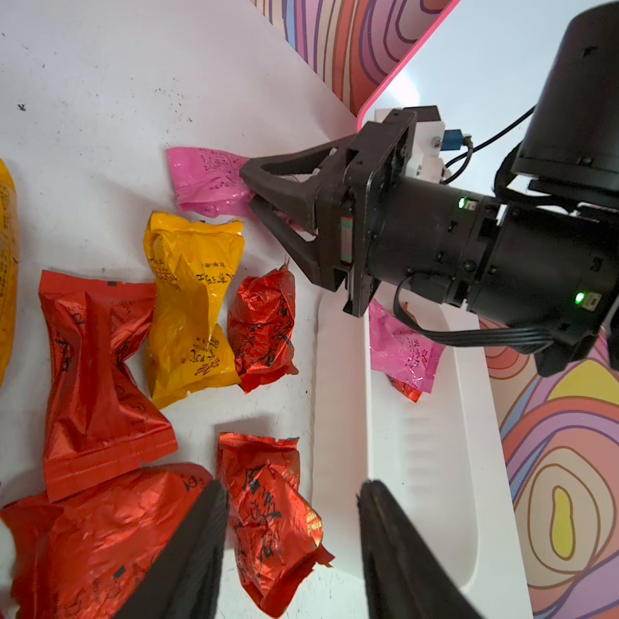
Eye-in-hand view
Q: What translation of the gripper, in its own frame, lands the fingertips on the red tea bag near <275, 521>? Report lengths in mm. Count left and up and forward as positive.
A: (9, -100, 59)
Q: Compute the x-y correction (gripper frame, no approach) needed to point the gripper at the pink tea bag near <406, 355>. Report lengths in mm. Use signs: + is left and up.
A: (-107, -99)
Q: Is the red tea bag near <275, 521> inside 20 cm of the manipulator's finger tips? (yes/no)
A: Yes.
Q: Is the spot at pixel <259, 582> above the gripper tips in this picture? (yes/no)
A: No.
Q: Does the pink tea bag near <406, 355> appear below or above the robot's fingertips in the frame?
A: Above.
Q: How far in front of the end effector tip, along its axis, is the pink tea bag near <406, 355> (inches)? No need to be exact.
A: 8
